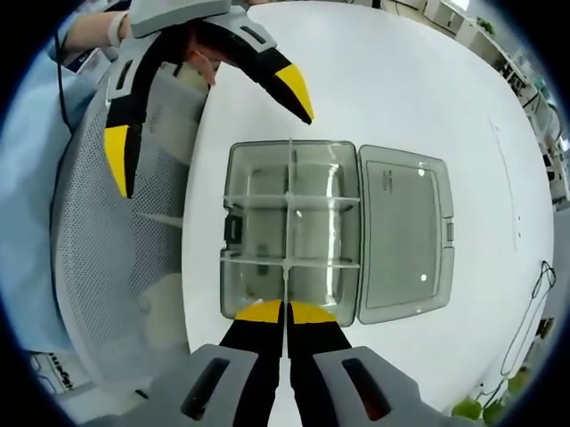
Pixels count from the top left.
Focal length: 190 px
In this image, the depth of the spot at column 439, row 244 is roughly 5.8 inches.
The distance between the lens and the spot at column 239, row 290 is 7.4 inches.
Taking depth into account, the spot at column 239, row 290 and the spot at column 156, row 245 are 5.6 inches apart.
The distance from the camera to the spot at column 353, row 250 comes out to 6.3 inches.
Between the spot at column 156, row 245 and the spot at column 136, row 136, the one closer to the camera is the spot at column 136, row 136.
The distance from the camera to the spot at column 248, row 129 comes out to 8.5 inches.
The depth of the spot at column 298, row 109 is 4.9 inches.
